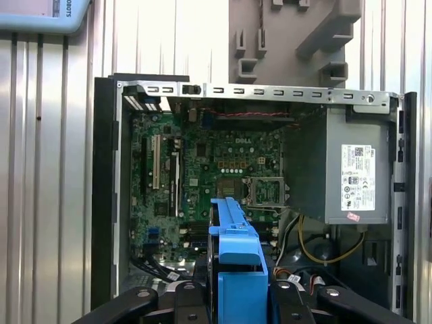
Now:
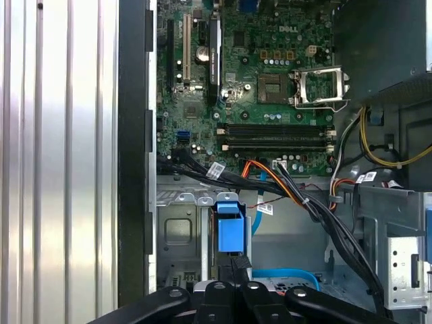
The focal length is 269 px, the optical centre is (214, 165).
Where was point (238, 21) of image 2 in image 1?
[201, 135]
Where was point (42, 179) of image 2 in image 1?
[39, 263]
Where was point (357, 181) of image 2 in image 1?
[288, 278]
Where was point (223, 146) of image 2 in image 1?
[185, 244]
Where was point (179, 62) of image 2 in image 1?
[150, 172]
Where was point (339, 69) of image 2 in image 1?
[282, 179]
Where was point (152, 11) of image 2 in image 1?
[116, 194]
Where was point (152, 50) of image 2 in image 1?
[116, 222]
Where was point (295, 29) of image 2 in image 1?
[249, 140]
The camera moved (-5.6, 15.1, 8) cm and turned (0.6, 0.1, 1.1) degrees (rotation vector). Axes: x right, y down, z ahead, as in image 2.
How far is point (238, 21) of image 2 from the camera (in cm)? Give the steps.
In image 1: (201, 135)
Lens distortion: small
With the camera's turn undone = (201, 135) rotated by (-0.6, -0.1, -1.1) degrees = (200, 138)
Disparity in y = 138 - 21 = 117 px
Pixels from centre = 138 - 165 = -27 px
Depth = (focal length * move down - pixels from centre * move ahead) / disparity = (269 * 15.1 - (-27) * 8) / 117 = (4061.9 - (-216)) / 117 = 4277.9 / 117 = 36.6 cm
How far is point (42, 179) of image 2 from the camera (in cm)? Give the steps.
In image 1: (39, 263)
Lens distortion: small
With the camera's turn undone = (39, 263) rotated by (-0.6, -0.1, -1.1) degrees = (40, 270)
Disparity in y = 270 - 179 = 91 px
Pixels from centre = 270 - 165 = 105 px
Depth = (focal length * move down - pixels from centre * move ahead) / disparity = (269 * 15.1 - 105 * 8) / 91 = (4061.9 - 840) / 91 = 3221.9 / 91 = 35.4 cm
